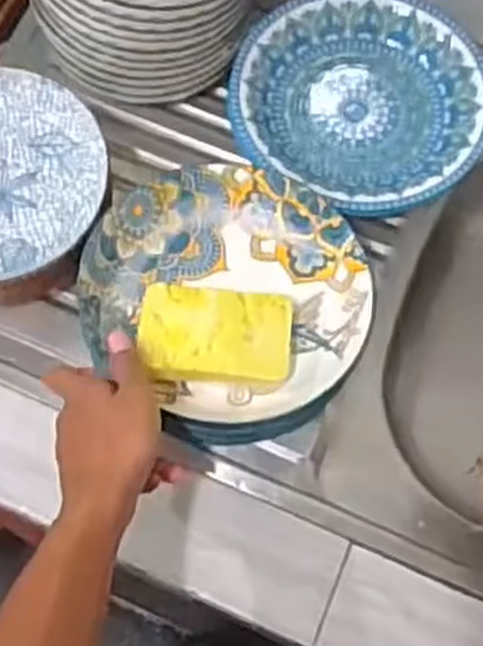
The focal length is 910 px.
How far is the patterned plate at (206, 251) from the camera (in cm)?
71.7
